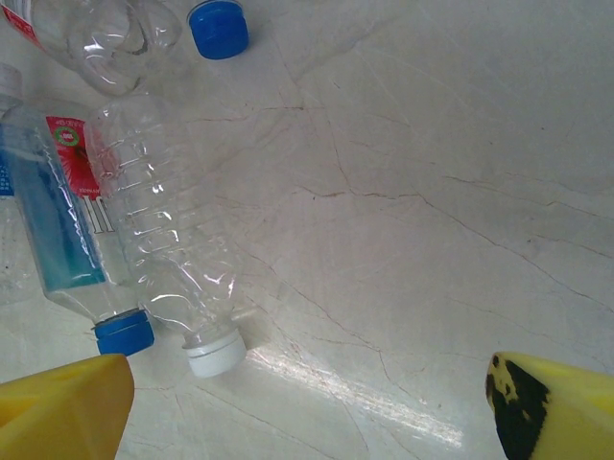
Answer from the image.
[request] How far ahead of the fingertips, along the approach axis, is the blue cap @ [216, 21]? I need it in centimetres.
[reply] 15.9 centimetres.
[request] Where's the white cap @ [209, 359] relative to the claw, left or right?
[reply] Left.
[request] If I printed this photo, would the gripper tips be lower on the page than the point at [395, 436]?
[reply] No.
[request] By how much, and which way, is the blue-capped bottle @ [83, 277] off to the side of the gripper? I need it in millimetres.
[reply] Left by 124 millimetres.
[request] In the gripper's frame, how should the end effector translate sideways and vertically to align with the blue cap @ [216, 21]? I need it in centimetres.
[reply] Left by 4.8 centimetres and up by 8.5 centimetres.
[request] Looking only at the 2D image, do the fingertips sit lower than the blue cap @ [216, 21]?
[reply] Yes.
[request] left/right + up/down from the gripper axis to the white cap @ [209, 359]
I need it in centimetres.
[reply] Left by 5.2 centimetres and down by 7.9 centimetres.
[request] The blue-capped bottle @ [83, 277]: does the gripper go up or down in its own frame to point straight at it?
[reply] Down.
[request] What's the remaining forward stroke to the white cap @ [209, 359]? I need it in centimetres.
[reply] 8.3 centimetres.
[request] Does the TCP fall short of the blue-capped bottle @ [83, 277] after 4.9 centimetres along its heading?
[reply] Yes.
